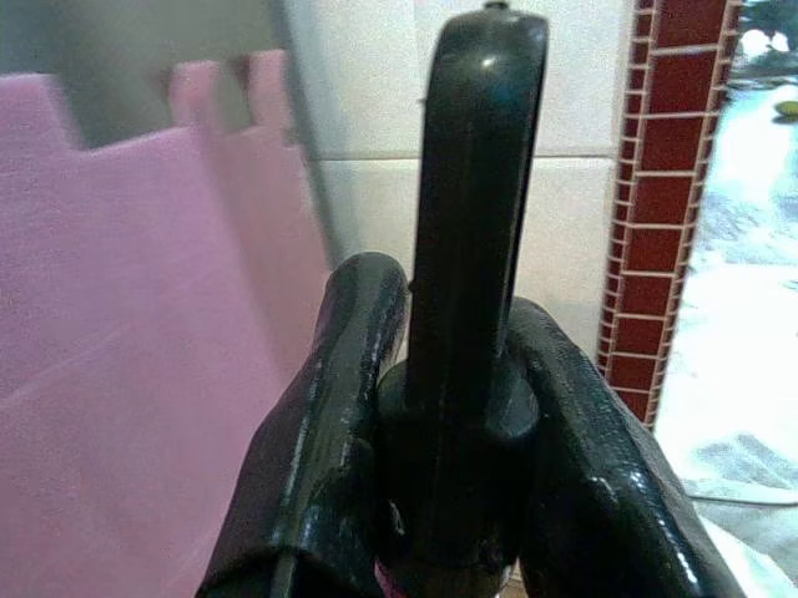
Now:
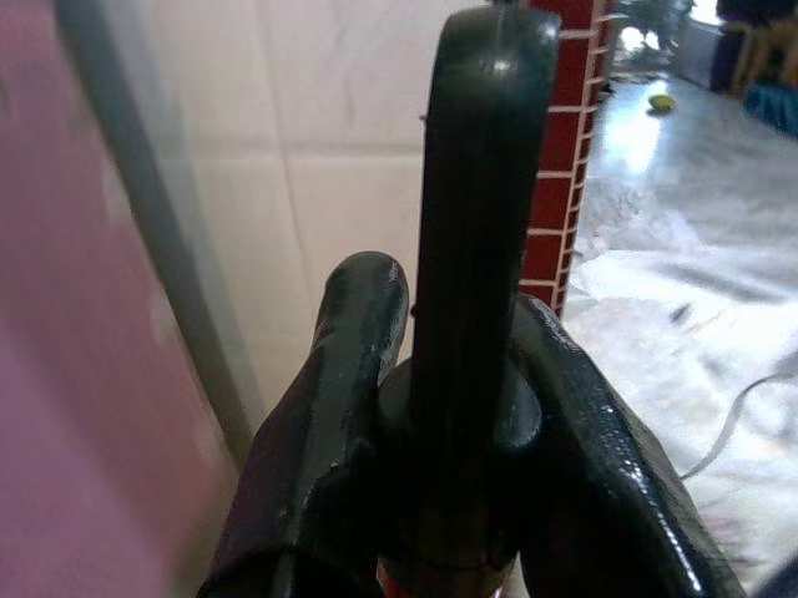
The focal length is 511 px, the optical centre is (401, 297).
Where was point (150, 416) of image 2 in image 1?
hidden
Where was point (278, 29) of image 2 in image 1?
hidden
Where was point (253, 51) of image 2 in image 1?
[414, 74]
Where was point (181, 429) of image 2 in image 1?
hidden
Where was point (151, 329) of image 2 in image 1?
hidden
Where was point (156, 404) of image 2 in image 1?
hidden
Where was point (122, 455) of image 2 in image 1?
hidden
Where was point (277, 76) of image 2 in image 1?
hidden
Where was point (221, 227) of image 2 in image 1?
[372, 219]
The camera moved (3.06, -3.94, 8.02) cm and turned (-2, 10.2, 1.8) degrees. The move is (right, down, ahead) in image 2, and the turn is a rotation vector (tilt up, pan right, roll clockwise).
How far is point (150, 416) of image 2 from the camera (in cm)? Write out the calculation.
Match in image 1: hidden, so can't triangulate
Estimated depth ≈ 38.9 cm
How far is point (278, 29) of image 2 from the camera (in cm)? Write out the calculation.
Match in image 1: hidden, so can't triangulate
Estimated depth ≈ 35.7 cm
